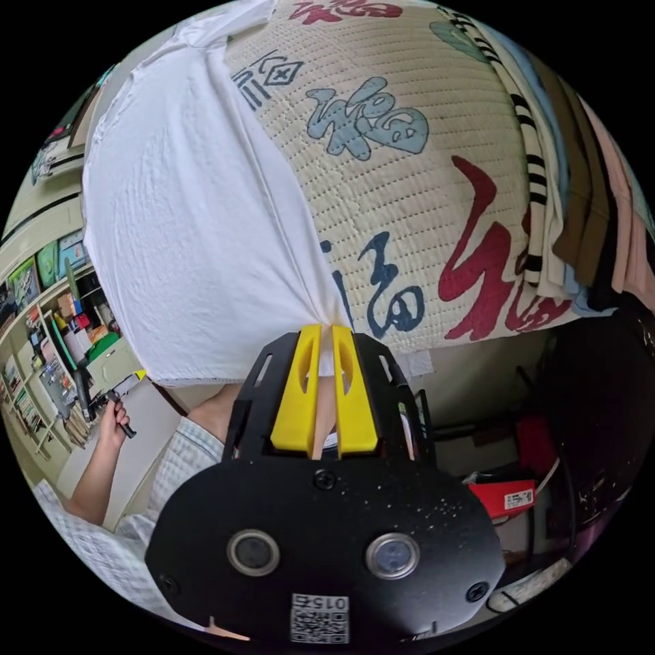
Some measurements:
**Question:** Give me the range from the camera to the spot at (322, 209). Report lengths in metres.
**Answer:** The depth of the spot at (322, 209) is 0.160 metres.

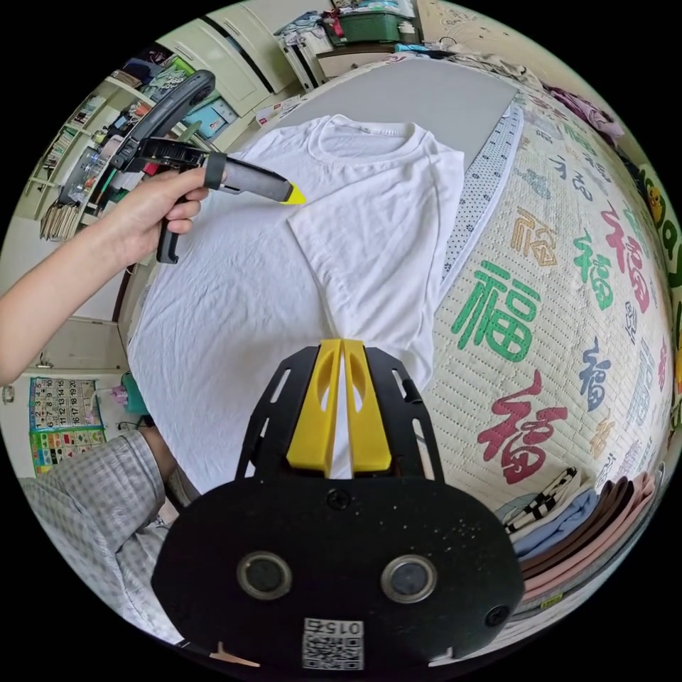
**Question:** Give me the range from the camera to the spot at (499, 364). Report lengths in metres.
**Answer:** The depth of the spot at (499, 364) is 0.179 metres.

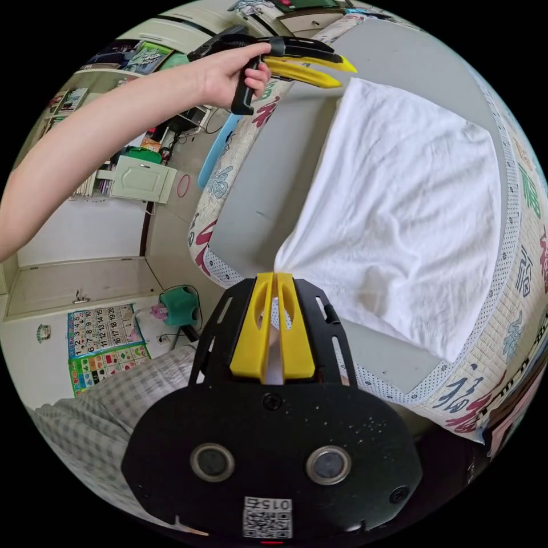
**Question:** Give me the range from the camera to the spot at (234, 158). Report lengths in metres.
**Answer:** The depth of the spot at (234, 158) is 0.320 metres.

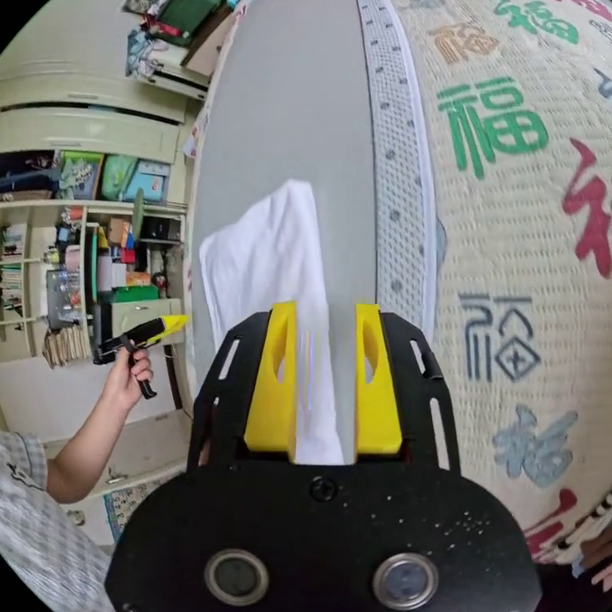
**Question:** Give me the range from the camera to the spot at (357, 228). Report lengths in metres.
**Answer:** The depth of the spot at (357, 228) is 0.226 metres.

